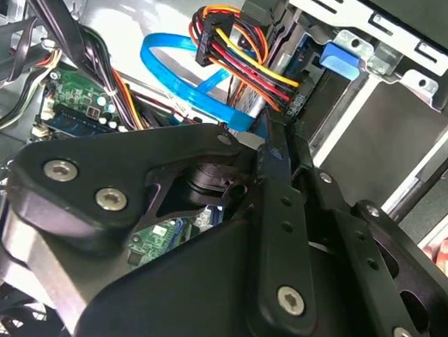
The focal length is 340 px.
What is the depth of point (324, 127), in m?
0.166
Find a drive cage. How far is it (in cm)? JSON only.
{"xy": [387, 59], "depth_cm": 15.0}
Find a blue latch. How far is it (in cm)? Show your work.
Pixel: (340, 59)
Endpoints: (322, 52), (359, 71)
Span in pixels = sqrt((359 - 322)^2 + (71 - 52)^2) = 42 px
Actual span ≈ 1.7 cm
Distance = focal length * actual span / span in pixels = 340 * 1.7 / 42 = 13.8 cm
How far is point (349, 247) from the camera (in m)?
0.088
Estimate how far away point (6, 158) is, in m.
0.307
